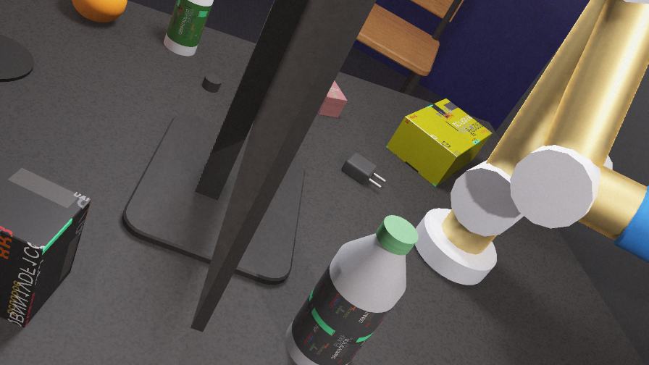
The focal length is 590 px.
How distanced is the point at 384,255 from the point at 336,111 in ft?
1.50

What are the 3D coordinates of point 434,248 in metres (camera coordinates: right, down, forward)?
(0.129, 0.078, 0.691)

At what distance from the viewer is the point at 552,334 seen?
0.71 meters

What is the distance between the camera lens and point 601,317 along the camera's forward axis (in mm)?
788

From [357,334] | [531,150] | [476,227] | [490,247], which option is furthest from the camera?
[490,247]

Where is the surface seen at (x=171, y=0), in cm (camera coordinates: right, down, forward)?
(-70.6, -83.9, 271.9)

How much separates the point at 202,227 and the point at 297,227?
118mm

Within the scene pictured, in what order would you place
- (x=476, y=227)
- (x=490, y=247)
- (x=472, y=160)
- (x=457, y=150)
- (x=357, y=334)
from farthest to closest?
(x=472, y=160) > (x=457, y=150) > (x=490, y=247) > (x=476, y=227) > (x=357, y=334)

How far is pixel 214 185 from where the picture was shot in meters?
0.60

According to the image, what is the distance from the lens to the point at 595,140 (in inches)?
21.90

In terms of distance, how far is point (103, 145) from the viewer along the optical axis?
617mm

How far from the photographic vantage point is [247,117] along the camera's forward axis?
1.820ft

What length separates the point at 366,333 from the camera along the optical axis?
48.5 cm

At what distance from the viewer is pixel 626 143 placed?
0.89m

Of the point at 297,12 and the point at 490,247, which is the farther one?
the point at 490,247

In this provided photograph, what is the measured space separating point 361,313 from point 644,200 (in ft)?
0.96

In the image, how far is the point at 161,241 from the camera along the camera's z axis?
0.54 meters

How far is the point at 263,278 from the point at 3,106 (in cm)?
31.7

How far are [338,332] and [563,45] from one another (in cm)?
36.0

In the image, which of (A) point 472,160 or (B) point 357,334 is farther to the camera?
(A) point 472,160

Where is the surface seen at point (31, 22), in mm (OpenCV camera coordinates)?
(-362, -198, 728)

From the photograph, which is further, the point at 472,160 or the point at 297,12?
the point at 472,160

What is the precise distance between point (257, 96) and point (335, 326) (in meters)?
0.22
